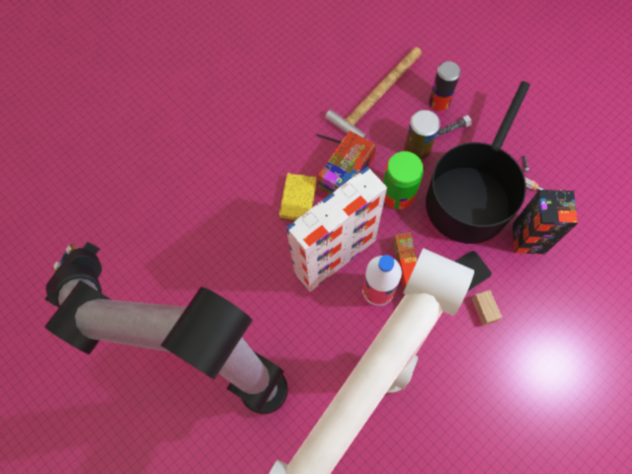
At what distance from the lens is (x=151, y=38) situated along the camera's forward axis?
1.56 meters

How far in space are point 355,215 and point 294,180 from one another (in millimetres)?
330

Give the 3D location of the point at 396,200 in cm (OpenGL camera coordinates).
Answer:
(18.0, 8.1, -132.9)

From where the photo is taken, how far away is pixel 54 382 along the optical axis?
125.6cm

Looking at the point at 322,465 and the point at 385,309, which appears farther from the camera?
the point at 385,309

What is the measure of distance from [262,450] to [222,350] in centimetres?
61.2

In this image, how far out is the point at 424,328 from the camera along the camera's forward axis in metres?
0.82

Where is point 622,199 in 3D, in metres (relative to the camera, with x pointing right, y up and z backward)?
(0.711, 0.086, -1.375)

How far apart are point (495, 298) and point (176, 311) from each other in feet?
2.67

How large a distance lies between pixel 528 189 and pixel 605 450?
582 mm

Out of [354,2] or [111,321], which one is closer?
[111,321]

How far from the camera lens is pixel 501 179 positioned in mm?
1374

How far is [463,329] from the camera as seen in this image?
4.192 feet

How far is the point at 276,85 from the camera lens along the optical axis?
1.50m

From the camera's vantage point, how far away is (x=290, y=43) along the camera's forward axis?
1546 millimetres

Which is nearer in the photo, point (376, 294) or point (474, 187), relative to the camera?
point (376, 294)

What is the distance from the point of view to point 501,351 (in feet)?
4.13

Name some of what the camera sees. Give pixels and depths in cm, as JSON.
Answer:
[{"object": "sponge", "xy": [297, 197], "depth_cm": 136.5}, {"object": "jar", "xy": [402, 180], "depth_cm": 124.4}]
